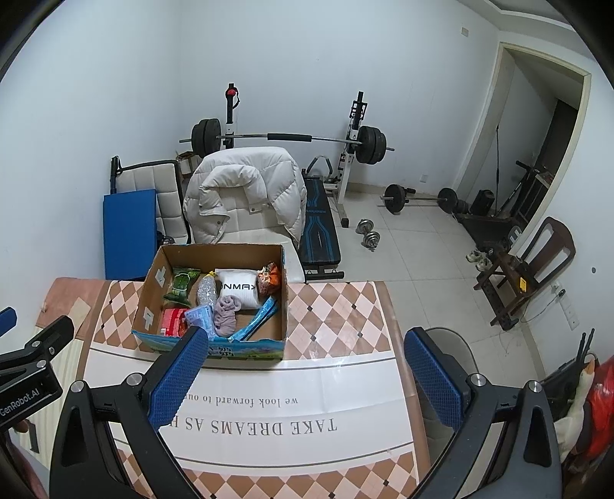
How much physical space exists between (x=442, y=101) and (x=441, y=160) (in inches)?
27.84

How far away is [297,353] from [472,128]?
2809 mm

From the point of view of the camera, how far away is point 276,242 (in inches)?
46.31

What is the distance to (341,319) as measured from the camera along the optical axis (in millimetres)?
587

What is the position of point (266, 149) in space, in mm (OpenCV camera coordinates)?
(-177, -515, 1001)

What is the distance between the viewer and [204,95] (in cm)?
148.8

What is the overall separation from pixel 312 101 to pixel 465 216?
2.131 meters

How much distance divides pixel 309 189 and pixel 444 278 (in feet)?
4.504

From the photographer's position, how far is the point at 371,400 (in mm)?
446

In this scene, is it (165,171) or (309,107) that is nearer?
(165,171)

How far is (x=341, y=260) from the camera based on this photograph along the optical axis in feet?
5.602

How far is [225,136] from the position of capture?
1552 mm

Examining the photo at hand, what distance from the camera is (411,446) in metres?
0.365

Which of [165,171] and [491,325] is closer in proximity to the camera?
[165,171]

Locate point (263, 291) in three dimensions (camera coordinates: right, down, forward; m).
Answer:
(-0.099, 0.073, 0.563)

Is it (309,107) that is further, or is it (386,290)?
(309,107)

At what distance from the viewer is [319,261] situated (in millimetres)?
1564
